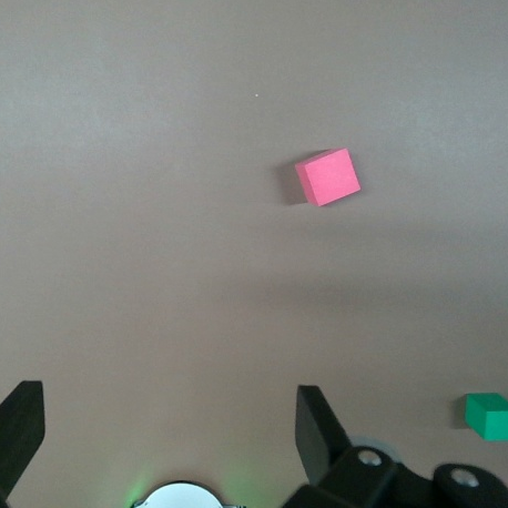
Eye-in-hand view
[request] distance the green cube seen at (x=494, y=418) and the pink cube seen at (x=328, y=178)
No need to be exact.
[reply] 44 cm.
[request] In the real world, how wide is the pink cube seen at (x=328, y=178)? No need to be exact.
[reply] 7 cm.
